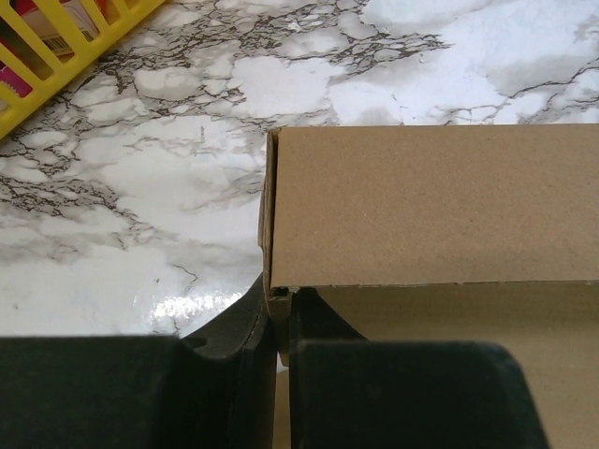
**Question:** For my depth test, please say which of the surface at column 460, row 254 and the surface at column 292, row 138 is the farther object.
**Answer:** The surface at column 292, row 138.

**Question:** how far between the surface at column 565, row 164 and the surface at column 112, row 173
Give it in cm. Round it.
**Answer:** 20 centimetres.

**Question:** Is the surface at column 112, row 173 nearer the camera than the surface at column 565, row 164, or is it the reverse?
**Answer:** The surface at column 565, row 164.

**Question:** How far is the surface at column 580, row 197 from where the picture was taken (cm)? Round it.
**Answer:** 8 centimetres.

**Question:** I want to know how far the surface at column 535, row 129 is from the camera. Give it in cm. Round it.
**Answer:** 10 centimetres.

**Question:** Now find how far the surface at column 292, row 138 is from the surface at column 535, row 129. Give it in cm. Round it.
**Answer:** 6 centimetres.

